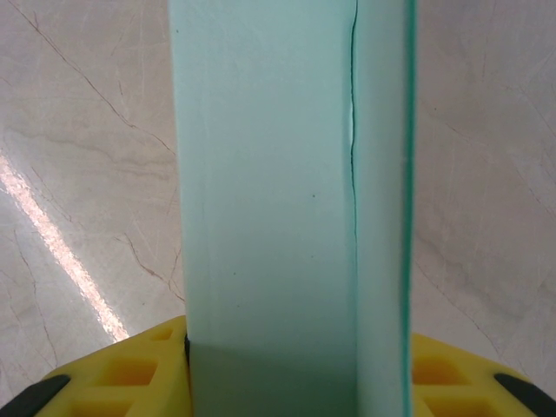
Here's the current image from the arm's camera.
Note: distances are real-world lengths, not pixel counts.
The segment joining the point at (x=506, y=103) and the point at (x=79, y=209) has a length of 0.229 m.
From the lens, the point at (x=506, y=103) is about 0.183 m away.
The range from the camera to the point at (x=322, y=26) is 0.069 m.
The image puts the point at (x=334, y=233) at a depth of 0.070 m.
The image puts the point at (x=259, y=43) at a depth of 0.071 m.
The 3D distance between the point at (x=554, y=262) and the point at (x=334, y=233) comes to 0.195 m.
The distance between the camera and the point at (x=79, y=209) comes out to 0.167 m.
From the viewpoint of this photo, the point at (x=554, y=262) is 0.194 m away.
